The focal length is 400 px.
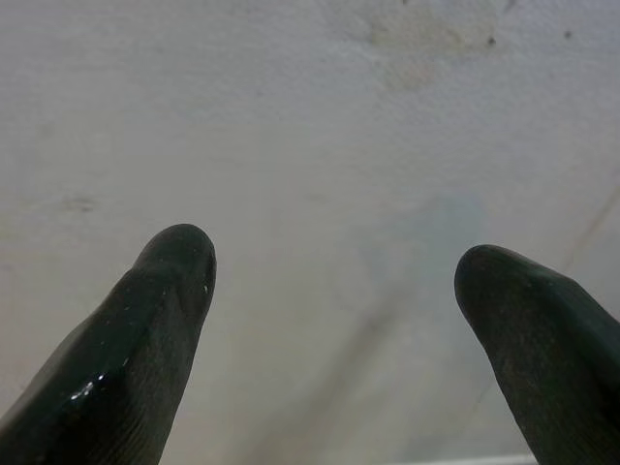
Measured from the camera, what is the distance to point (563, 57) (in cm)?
26.0

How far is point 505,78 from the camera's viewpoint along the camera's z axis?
0.265 metres

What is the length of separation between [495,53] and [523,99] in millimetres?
42

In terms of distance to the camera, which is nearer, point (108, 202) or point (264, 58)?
point (264, 58)

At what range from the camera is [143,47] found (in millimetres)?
230

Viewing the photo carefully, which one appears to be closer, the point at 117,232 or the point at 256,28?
the point at 256,28

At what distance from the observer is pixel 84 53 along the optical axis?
0.751 ft

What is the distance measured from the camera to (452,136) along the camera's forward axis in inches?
11.35

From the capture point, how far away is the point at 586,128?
0.294 meters

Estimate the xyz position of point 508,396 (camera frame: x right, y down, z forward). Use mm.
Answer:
(41, 35, 82)

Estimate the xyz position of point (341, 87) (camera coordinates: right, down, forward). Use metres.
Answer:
(0.018, -0.094, 0.258)

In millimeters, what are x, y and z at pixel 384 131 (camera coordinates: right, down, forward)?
(50, -71, 280)

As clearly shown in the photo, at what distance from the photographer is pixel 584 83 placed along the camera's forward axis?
273 mm

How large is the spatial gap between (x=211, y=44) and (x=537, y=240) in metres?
0.320

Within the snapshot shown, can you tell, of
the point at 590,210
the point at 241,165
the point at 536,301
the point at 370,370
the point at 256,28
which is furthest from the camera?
the point at 370,370

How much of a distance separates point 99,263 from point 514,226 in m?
0.359

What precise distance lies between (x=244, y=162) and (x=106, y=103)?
94 mm

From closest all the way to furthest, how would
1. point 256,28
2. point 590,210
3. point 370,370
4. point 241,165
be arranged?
point 256,28 < point 241,165 < point 590,210 < point 370,370

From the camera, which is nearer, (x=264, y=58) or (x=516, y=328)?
(x=516, y=328)

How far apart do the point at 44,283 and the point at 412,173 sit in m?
0.318

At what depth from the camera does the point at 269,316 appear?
15.25 inches

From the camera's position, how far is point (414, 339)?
438mm

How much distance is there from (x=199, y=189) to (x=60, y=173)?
9.4cm
